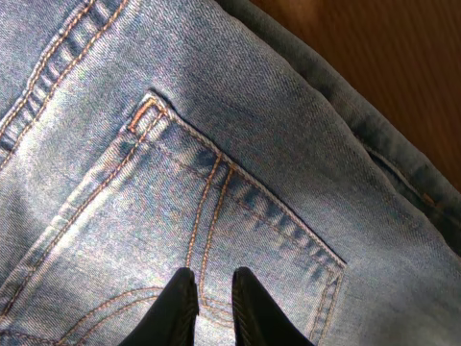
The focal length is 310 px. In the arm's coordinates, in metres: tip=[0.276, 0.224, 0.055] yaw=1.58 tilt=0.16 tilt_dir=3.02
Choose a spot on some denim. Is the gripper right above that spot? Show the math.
Denim: pixel (142, 140)
Going straight down, the gripper lands at: (211, 237)
Error right in the picture ≈ -0.023 m
Error up in the picture ≈ 0.040 m
Picture right, in the arm's axes = (cos(yaw), sin(yaw)) = (cos(1.58), sin(1.58)) = (-0.009, 1.000)
Picture up, in the arm's axes = (-sin(yaw), cos(yaw)) = (-1.000, -0.009)
Move = error right × picture right + error up × picture up = -0.023 × (-0.009, 1.000) + 0.040 × (-1.000, -0.009) = (-0.040, -0.023) m
Target = tip + move = (0.276, 0.224) + (-0.040, -0.023) = (0.236, 0.201) m
Length of the move = √((-0.040)² + (-0.023)²) = 0.046 m
Lined up (within 0.02 m)? 0.046 ≥ 0.02, so no
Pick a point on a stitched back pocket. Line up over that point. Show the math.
Stitched back pocket: pixel (166, 210)
Going straight down, the gripper lands at: (211, 237)
Error right in the picture ≈ -0.017 m
Error up in the picture ≈ 0.012 m
Picture right, in the arm's axes = (cos(yaw), sin(yaw)) = (cos(1.58), sin(1.58)) = (-0.009, 1.000)
Picture up, in the arm's axes = (-sin(yaw), cos(yaw)) = (-1.000, -0.009)
Move = error right × picture right + error up × picture up = -0.017 × (-0.009, 1.000) + 0.012 × (-1.000, -0.009) = (-0.012, -0.017) m
Target = tip + move = (0.276, 0.224) + (-0.012, -0.017) = (0.264, 0.207) m
Length of the move = √((-0.012)² + (-0.017)²) = 0.021 m
Already lined up (within 0.02 m)? 0.021 ≥ 0.02, so no
